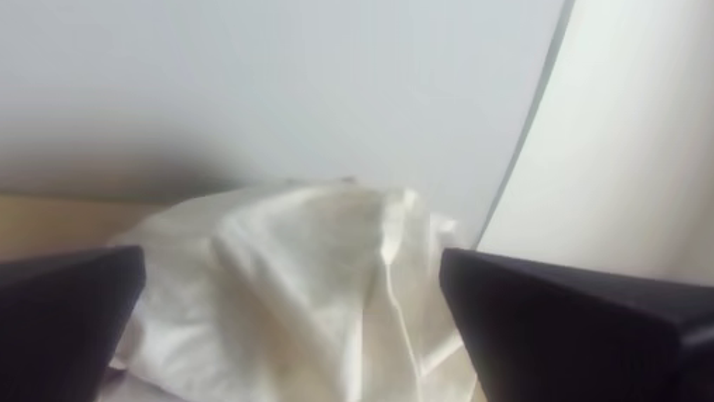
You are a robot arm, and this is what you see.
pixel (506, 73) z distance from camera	70.4cm
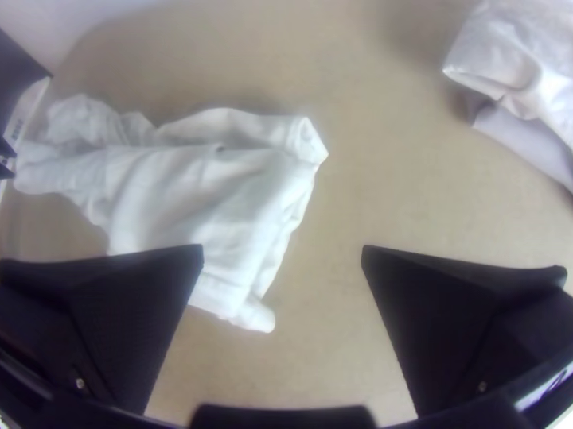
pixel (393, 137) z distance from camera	21.6cm
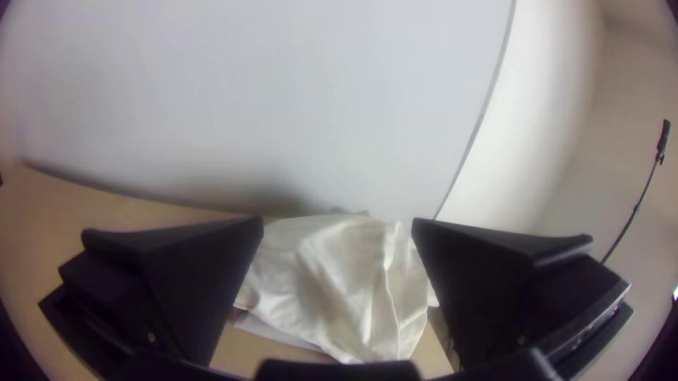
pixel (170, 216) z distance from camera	40.3cm
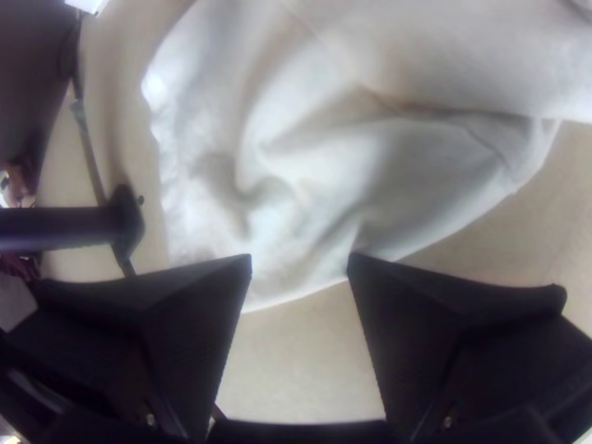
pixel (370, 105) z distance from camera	9.1cm
